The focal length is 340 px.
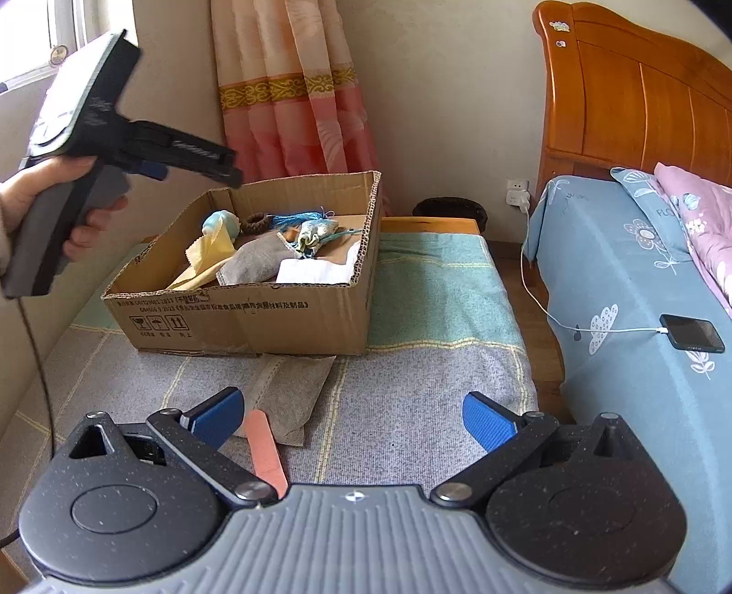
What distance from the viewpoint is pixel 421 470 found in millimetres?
203

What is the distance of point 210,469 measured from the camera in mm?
63

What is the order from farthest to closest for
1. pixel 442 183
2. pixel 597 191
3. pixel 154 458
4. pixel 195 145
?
pixel 442 183 → pixel 597 191 → pixel 195 145 → pixel 154 458

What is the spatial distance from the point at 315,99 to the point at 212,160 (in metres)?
0.644

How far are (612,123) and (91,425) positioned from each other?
48.51 inches

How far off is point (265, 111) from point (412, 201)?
26.57 inches

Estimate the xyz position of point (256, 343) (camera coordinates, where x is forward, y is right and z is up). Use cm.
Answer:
(27.9, -8.2, -2.5)

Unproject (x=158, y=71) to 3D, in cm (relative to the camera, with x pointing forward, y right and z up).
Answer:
(46.7, -39.1, 48.4)

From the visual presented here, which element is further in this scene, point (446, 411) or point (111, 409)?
point (111, 409)

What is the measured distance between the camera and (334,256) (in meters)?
0.368

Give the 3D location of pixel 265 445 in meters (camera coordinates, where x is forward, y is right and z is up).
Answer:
(0.220, -0.062, -0.092)

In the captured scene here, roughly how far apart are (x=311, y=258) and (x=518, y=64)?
1.050 meters

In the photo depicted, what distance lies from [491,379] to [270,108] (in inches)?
30.28

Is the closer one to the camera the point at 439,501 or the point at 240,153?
the point at 439,501

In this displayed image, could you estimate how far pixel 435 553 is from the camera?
1.63 inches

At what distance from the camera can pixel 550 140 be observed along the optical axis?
2.637 ft

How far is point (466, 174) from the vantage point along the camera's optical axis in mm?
1111

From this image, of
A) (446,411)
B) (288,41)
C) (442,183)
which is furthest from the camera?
(442,183)

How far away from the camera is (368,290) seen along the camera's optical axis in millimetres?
286

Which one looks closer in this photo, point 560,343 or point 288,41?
point 288,41

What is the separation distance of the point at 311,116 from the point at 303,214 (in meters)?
0.434

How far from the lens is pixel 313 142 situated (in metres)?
0.762

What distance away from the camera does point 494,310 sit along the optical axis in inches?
11.92
